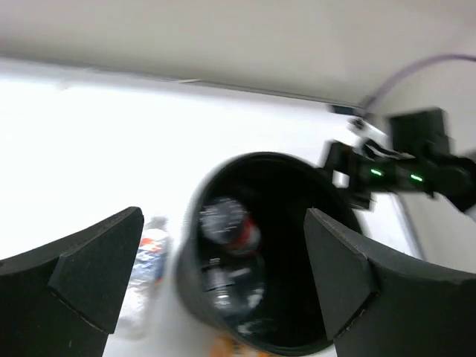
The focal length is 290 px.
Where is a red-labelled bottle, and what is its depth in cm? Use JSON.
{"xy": [228, 226], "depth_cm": 41.5}
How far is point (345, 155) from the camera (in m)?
0.483
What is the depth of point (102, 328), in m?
0.106
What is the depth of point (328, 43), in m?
0.688
